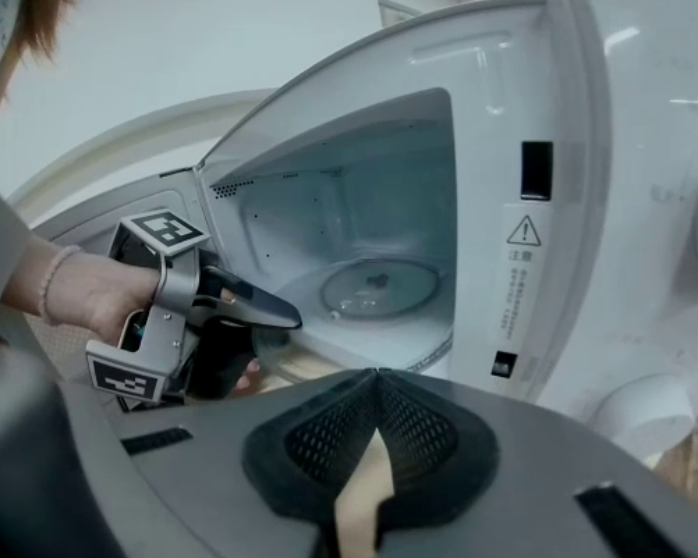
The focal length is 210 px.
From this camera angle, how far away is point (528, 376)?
9.2 centimetres

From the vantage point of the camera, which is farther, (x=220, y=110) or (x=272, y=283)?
(x=220, y=110)

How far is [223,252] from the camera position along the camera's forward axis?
269 mm

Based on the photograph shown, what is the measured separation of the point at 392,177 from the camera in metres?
0.347

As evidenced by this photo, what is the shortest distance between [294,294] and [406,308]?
6.77 inches

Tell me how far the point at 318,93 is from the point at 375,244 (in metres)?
0.355

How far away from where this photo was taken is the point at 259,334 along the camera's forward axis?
0.731 ft

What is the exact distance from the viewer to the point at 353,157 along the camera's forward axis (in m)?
0.347

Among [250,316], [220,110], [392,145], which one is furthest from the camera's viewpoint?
[220,110]

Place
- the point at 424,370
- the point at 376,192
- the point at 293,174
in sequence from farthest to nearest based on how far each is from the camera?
the point at 376,192, the point at 293,174, the point at 424,370

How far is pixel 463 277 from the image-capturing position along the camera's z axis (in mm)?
94

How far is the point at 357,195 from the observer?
414 millimetres

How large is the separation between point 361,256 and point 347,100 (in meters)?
0.338

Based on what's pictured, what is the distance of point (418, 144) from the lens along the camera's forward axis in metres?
0.268

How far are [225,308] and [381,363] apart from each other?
14.6 centimetres

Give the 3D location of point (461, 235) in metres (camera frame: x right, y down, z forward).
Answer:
(0.051, -0.019, 0.085)

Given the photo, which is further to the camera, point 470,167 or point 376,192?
point 376,192

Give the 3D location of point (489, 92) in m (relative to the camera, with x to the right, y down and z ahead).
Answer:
(0.050, -0.070, 0.050)

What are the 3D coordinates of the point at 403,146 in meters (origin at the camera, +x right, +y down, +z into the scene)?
(0.080, -0.207, 0.284)

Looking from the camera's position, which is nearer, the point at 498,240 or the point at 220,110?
the point at 498,240

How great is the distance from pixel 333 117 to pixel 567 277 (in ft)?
0.456

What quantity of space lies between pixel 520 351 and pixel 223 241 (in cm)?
32.7

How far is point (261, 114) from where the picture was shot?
0.419 ft
